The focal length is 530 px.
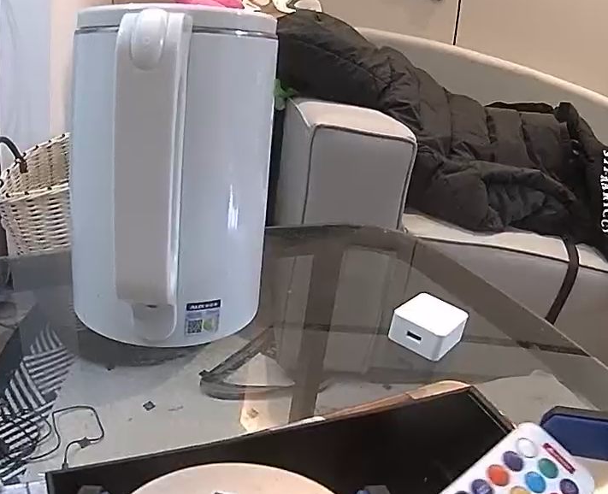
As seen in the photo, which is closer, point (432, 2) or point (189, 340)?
point (189, 340)

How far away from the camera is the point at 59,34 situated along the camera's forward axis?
0.99m

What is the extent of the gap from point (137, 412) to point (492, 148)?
3.516 feet

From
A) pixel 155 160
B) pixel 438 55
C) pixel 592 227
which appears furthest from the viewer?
pixel 438 55

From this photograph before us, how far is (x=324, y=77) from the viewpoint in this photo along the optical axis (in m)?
1.06

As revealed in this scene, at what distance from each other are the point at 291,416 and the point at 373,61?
94.0 centimetres

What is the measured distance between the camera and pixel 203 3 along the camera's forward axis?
3.769 feet

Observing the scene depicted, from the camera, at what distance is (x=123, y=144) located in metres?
0.24

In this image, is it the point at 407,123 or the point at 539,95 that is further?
the point at 539,95

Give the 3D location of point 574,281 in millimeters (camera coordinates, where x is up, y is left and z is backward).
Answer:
(-45, -567, -999)

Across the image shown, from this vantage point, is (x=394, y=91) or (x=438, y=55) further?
(x=438, y=55)

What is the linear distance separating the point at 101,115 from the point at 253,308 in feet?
0.60

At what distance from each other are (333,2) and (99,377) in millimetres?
1439

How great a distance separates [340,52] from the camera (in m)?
1.04

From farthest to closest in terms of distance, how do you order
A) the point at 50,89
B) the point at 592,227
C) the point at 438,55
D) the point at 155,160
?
the point at 438,55 → the point at 592,227 → the point at 50,89 → the point at 155,160

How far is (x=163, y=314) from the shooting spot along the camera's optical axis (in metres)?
0.33

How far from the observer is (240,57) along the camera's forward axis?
11.81 inches

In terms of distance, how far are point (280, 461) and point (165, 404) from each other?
134mm

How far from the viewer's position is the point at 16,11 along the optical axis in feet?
2.97

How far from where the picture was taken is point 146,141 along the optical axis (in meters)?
0.24

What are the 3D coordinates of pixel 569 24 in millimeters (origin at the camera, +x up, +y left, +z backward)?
(798, -907, -1516)

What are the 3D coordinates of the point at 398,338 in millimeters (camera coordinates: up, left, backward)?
(-68, -72, -391)

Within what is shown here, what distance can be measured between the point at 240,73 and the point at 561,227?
3.215ft
